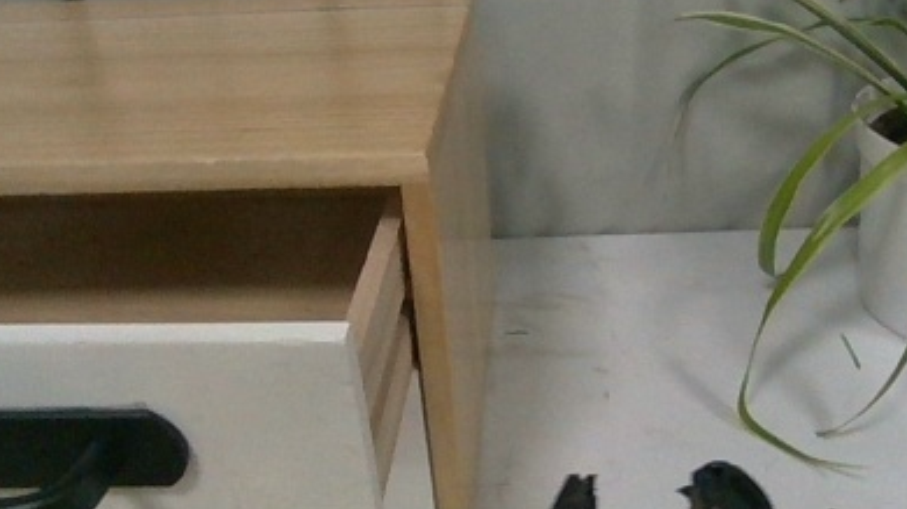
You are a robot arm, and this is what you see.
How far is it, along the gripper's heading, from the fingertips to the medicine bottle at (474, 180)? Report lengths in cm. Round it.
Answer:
Can't see any medicine bottle
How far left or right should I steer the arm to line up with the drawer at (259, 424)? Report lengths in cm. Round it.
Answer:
9 centimetres left
